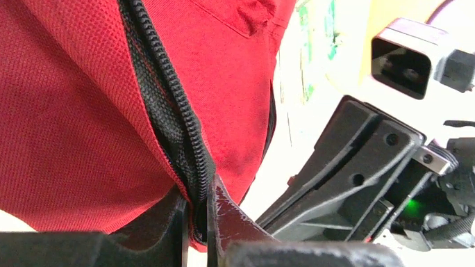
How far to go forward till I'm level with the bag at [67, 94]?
Roughly 1.9 centimetres.
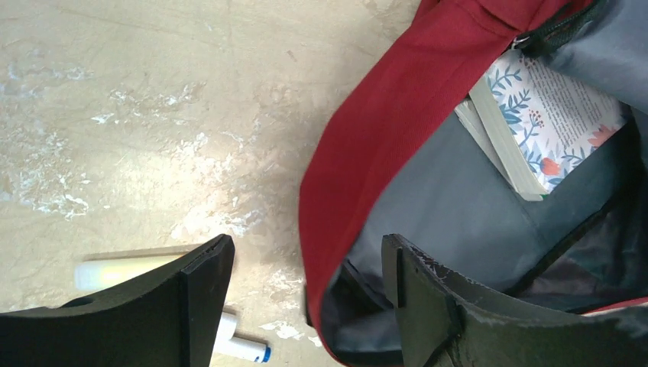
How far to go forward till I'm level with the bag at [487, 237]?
Roughly 11.0 centimetres.
